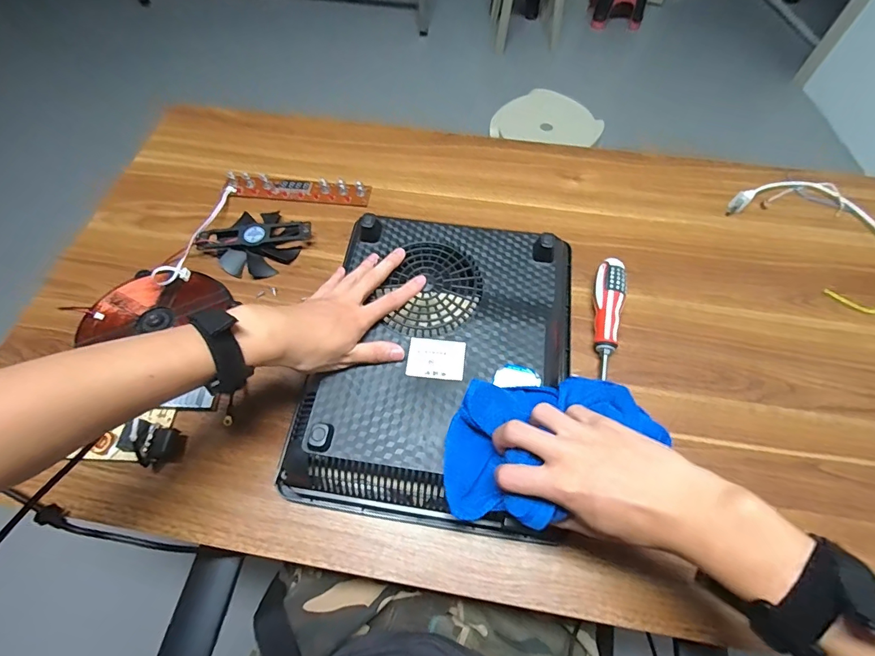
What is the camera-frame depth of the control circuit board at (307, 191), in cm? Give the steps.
Opposite edges: (225, 183), (369, 195)
Physical size parallel to the image plane ≈ 20.2 cm
Size in the image = sqrt((369 - 225)^2 + (195 - 183)^2) = 144 px
Focal length ≈ 430 px
Distance from the camera = focal length * physical size / size in the image = 430 * 20.2 / 144 = 60.3 cm
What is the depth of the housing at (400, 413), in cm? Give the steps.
Opposite edges: (422, 220), (422, 523)
Physical size parallel to the image plane ≈ 31.5 cm
Size in the image = 523 - 220 = 303 px
Distance from the camera = focal length * physical size / size in the image = 430 * 31.5 / 303 = 44.7 cm
